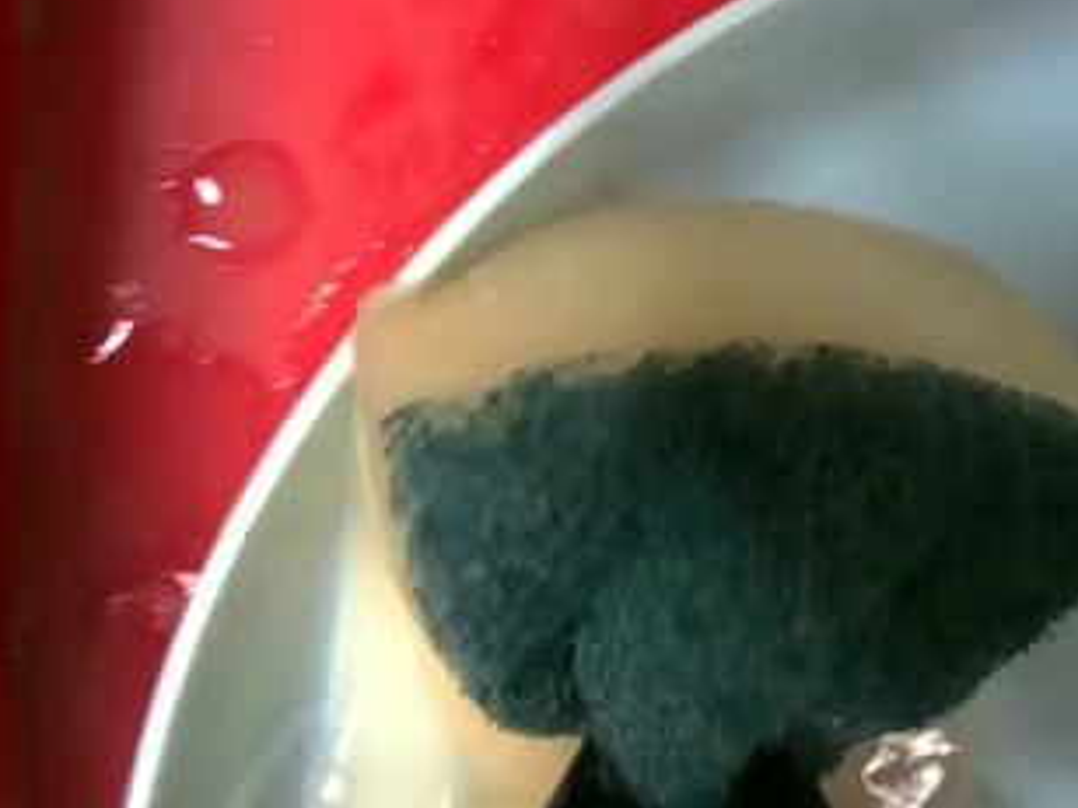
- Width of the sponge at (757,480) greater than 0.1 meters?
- no
